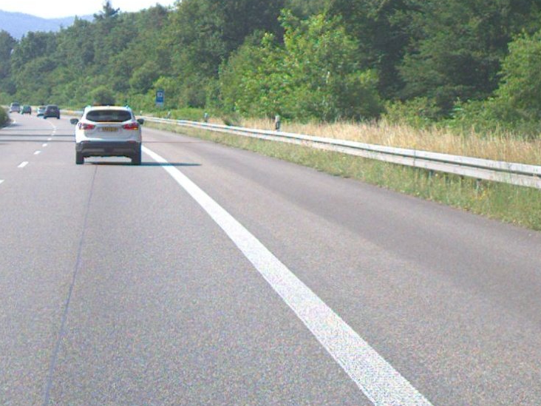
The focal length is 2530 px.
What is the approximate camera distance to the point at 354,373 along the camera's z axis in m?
14.4

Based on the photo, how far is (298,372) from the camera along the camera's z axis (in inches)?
565

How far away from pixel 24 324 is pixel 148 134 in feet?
163

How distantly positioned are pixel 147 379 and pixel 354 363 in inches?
58.7

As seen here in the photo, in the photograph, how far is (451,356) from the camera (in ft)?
50.2

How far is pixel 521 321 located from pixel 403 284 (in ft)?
11.7

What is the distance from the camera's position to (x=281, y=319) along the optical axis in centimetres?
1769

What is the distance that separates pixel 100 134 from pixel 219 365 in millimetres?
52296

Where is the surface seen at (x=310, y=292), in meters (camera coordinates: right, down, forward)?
(0.31, 0.70, 20.09)

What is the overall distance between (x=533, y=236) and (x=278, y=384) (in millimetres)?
15528

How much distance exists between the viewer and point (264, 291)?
2047 centimetres

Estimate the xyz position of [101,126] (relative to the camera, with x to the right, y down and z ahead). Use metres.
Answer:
(-4.47, -2.00, 66.89)

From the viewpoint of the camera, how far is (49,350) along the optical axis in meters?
15.4

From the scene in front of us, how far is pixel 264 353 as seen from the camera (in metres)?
15.5

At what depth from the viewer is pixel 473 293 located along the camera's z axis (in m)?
20.4

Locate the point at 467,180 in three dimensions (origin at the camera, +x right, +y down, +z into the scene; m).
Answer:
(3.36, -0.38, 43.51)

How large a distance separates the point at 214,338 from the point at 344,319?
1828 mm

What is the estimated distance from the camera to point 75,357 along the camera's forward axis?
1499 centimetres
